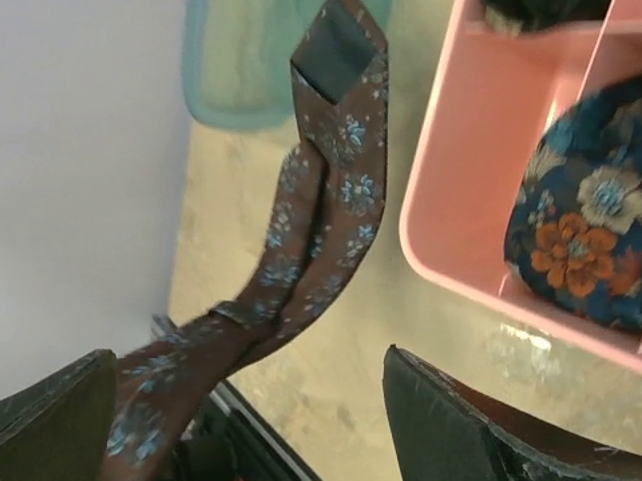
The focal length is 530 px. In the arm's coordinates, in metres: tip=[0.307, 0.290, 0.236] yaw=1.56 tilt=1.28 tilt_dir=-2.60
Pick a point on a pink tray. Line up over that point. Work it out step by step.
Pink tray: pixel (502, 88)
Where the gripper would land: (633, 345)
Gap right in the picture ~ -0.030 m
Gap up in the picture ~ 0.132 m
Picture right, in the arm's axes = (cos(yaw), sin(yaw)) = (cos(1.56), sin(1.56)) = (0.011, 1.000)
Picture up, in the arm's axes = (-sin(yaw), cos(yaw)) = (-1.000, 0.011)
Move = gap right * picture right + gap up * picture up = -0.030 * (0.011, 1.000) + 0.132 * (-1.000, 0.011) = (-0.132, -0.029) m
New position = tip + move = (0.307, 0.290) + (-0.132, -0.029) = (0.175, 0.261) m
Distance to move = sqrt((-0.132)**2 + (-0.029)**2) = 0.135 m
Lined up to begin with (within 0.02 m)? 0.135 >= 0.02, so no
